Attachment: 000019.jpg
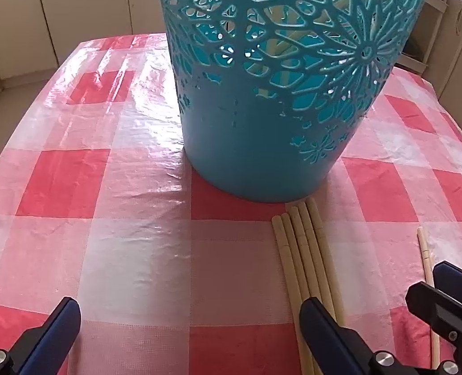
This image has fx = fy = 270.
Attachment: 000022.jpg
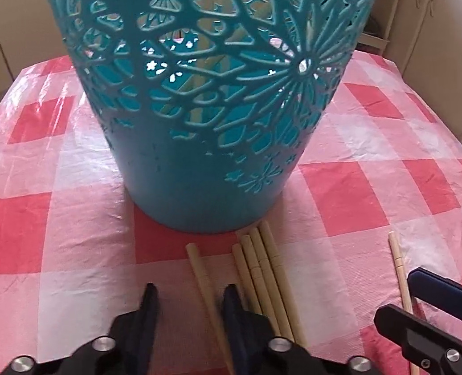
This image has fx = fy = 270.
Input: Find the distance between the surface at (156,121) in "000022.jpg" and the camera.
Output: 8.2cm
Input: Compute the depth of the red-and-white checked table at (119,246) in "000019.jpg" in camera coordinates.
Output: 12.9cm
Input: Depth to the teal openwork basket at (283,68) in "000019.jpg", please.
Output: 9.0cm
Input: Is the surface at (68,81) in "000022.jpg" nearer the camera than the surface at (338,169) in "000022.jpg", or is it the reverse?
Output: The surface at (338,169) in "000022.jpg"
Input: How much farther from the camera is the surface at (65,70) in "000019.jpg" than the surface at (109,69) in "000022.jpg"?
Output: 16.3cm
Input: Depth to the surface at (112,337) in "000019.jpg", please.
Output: 10.0cm
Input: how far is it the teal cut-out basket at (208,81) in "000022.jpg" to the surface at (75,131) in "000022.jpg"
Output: 16.2cm
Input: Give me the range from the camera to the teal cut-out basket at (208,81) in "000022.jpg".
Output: 6.9cm
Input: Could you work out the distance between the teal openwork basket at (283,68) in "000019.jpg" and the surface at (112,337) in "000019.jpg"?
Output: 12.9cm
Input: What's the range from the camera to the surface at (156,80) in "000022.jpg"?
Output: 6.9cm
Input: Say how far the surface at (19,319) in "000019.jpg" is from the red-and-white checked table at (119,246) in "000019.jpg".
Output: 6.7cm
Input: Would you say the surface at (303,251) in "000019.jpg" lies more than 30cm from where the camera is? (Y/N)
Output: N
